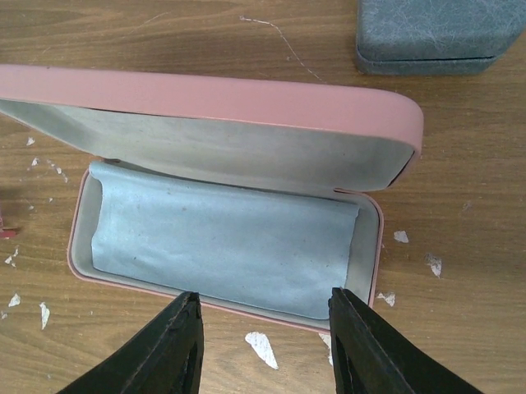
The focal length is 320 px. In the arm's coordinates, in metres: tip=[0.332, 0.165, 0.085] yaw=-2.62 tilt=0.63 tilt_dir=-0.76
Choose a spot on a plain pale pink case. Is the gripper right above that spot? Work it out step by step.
Plain pale pink case: pixel (362, 114)
Going straight down, the gripper lands at: (293, 281)
Offset right in the picture ≈ 0.029 m
Offset up in the picture ≈ 0.055 m
Picture right, in the arm's axes = (cos(yaw), sin(yaw)) = (cos(-2.62), sin(-2.62)) = (-0.867, -0.498)
Picture up, in the arm's axes = (-sin(yaw), cos(yaw)) = (0.498, -0.867)
Move = offset right · picture right + offset up · picture up = 0.029 · (-0.867, -0.498) + 0.055 · (0.498, -0.867) = (0.002, -0.062) m
Target = tip + move = (0.332, 0.165) + (0.002, -0.062) = (0.334, 0.103) m
Distance to move = √(0.002² + (-0.062)²) = 0.062 m
Lined up (within 0.02 m)? 0.062 ≥ 0.02, so no
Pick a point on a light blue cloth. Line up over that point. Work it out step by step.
Light blue cloth: pixel (269, 250)
Going straight down, the gripper lands at: (293, 281)
Offset right in the picture ≈ -0.013 m
Offset up in the picture ≈ 0.016 m
Picture right, in the arm's axes = (cos(yaw), sin(yaw)) = (cos(-2.62), sin(-2.62)) = (-0.867, -0.498)
Picture up, in the arm's axes = (-sin(yaw), cos(yaw)) = (0.498, -0.867)
Move = offset right · picture right + offset up · picture up = -0.013 · (-0.867, -0.498) + 0.016 · (0.498, -0.867) = (0.019, -0.007) m
Target = tip + move = (0.332, 0.165) + (0.019, -0.007) = (0.351, 0.158) m
Distance to move = √(0.019² + (-0.007)²) = 0.02025 m
Already lined up (within 0.02 m)? 0.02025 ≥ 0.02, so no
